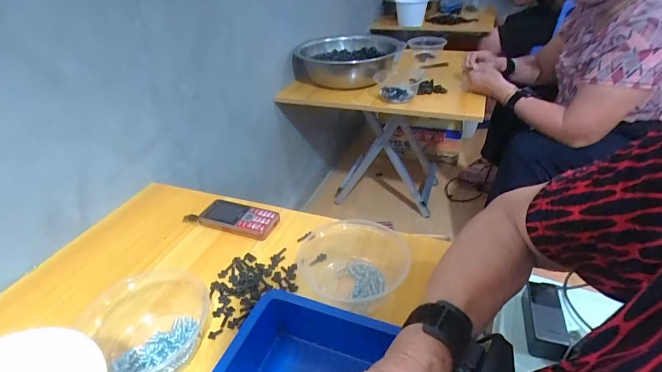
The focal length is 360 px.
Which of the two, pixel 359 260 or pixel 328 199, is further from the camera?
pixel 328 199

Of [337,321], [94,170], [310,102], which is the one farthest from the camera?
[310,102]

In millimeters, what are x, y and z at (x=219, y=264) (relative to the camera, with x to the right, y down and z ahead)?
(-163, 115, 530)

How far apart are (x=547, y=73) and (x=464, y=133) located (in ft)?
2.040

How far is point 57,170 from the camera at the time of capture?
546mm

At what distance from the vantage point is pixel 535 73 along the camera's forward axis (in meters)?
1.135

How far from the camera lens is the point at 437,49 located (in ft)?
4.264

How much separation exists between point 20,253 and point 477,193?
1.412m

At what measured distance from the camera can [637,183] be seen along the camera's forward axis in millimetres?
249

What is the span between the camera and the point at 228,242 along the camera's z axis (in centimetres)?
57.6

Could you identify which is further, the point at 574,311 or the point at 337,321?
the point at 574,311

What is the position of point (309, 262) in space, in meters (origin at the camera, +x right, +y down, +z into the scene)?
(-0.031, 0.110, 0.524)

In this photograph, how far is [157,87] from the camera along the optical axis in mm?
714

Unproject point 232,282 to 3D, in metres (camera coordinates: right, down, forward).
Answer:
(-0.135, 0.133, 0.501)

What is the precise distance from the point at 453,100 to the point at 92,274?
93.6 centimetres

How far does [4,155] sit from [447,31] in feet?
5.816

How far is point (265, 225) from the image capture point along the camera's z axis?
57.6cm

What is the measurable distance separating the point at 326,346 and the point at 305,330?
2.9 centimetres

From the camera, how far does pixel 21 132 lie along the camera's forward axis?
493 mm

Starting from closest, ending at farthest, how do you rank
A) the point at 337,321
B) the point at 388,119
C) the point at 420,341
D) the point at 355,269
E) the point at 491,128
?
the point at 420,341, the point at 337,321, the point at 355,269, the point at 388,119, the point at 491,128

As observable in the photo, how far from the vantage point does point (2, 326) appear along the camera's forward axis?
0.464m

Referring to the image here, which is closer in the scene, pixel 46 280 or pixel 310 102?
pixel 46 280

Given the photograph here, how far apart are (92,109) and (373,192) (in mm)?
1132
